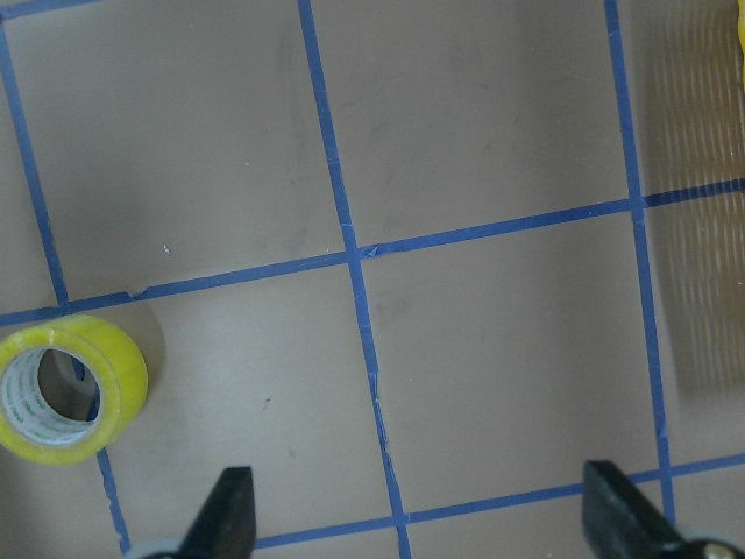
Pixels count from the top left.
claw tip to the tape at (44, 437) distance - 39.1 centimetres
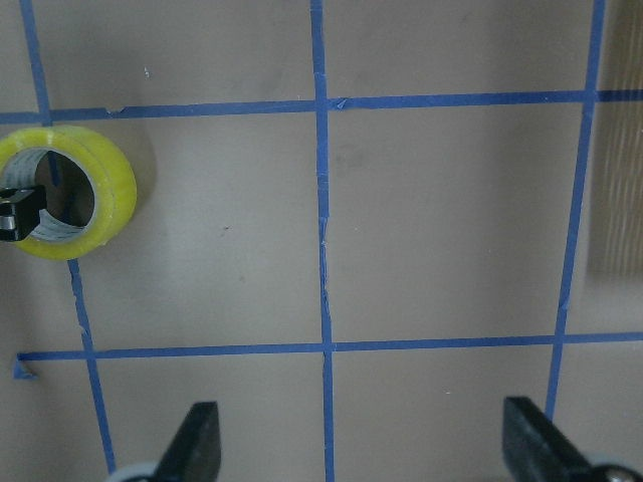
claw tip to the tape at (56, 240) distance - 35.3 centimetres
